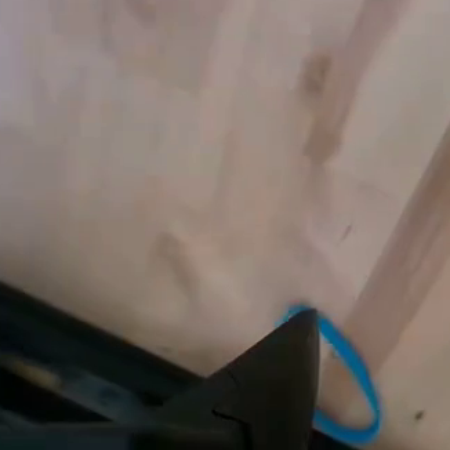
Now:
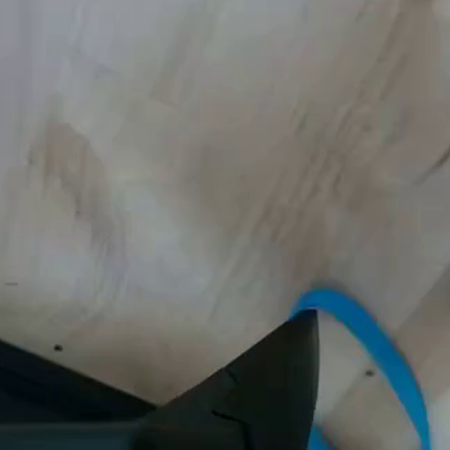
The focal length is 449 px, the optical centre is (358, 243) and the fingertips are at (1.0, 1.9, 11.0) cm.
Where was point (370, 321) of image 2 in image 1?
[326, 320]
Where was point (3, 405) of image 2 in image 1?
[143, 378]
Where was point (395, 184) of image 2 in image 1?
[325, 247]
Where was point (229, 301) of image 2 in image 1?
[253, 317]
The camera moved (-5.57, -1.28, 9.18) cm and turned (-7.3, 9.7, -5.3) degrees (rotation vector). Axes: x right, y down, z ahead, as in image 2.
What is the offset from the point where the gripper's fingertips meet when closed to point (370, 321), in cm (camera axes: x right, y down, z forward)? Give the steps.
In image 1: (326, 320)
Lens distortion: small
Without the rotation = (326, 320) rotated by (7.3, -9.7, 5.3) degrees = (244, 256)
Shift in x = 244 - 370 = -126 px
Pixels from centre = 244 - 358 = -114 px
Depth = (focal length * move right - pixels from centre * move ahead) / shift = (449 * (-5.57) - (-114) * 9.18) / (-126) = (-2500.93 - (-1046.52)) / (-126) = -1454.41 / (-126) = 11.5 cm
Right of the camera = (x - centre x) * depth / focal length = (370 - 358) * 11.5 / 449 = 0.3 cm
Down from the camera = (y - centre y) * depth / focal length = (321 - 243) * 11.5 / 449 = 2.0 cm
Offset = (right, down, depth) - fingertips = (0.3, 2.0, 11.5) - (1.0, 1.9, 11.0) = (-0.7, 0.1, 0.5) cm
Is that point where the fingertips would close? yes
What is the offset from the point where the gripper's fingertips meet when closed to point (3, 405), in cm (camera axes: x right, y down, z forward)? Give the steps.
In image 1: (143, 378)
Lens distortion: small
Without the rotation = (143, 378) rotated by (7.3, -9.7, 5.3) degrees = (38, 303)
Shift in y = 303 - 405 = -102 px
Pixels from centre = 303 - 243 = 60 px
Depth = (focal length * move down - pixels from centre * move ahead) / shift = (449 * (-1.28) - 60 * 9.18) / (-102) = (-574.72 - 550.8) / (-102) = -1125.52 / (-102) = 11.0 cm
Right of the camera ~ -8.8 cm
Down from the camera ~ 4.1 cm
Offset = (right, down, depth) - fingertips = (-8.8, 4.1, 11.0) - (1.0, 1.9, 11.0) = (-9.8, 2.2, 0.0) cm
Is that point where the fingertips would close? no
